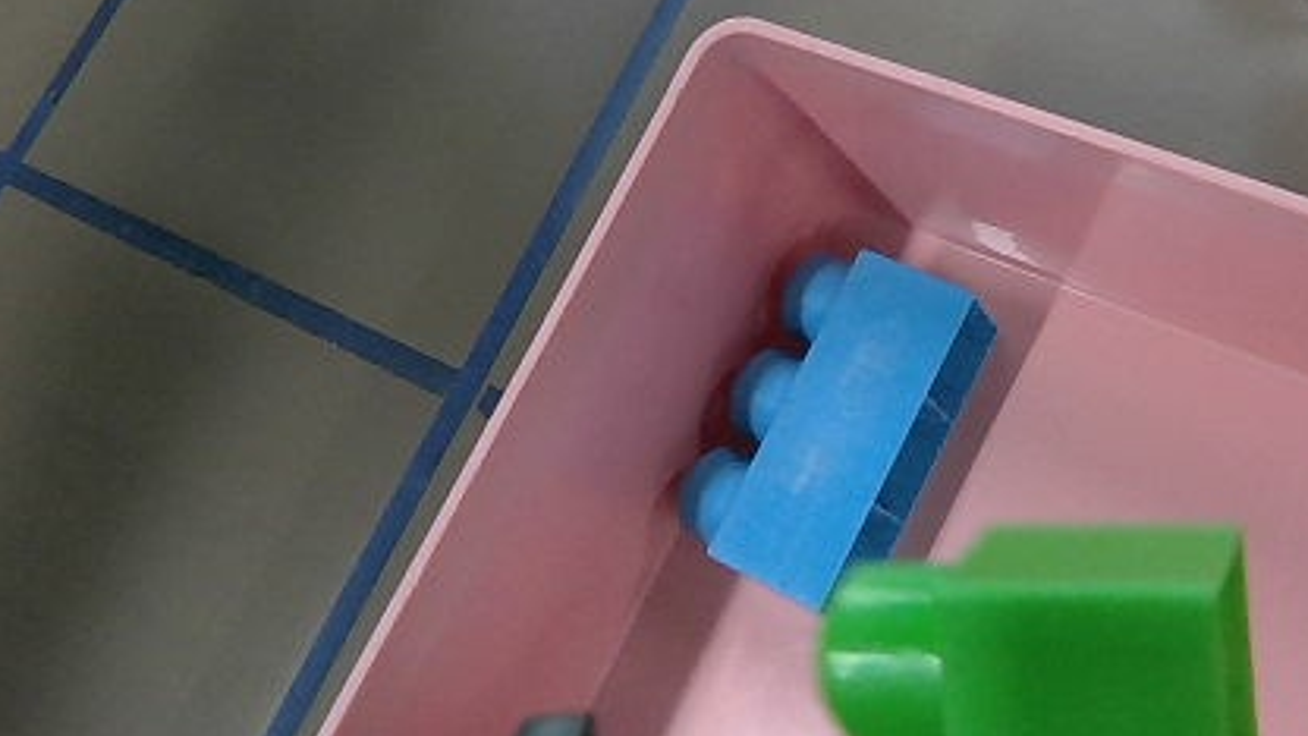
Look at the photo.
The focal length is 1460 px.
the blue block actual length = 93 mm
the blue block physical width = 59 mm
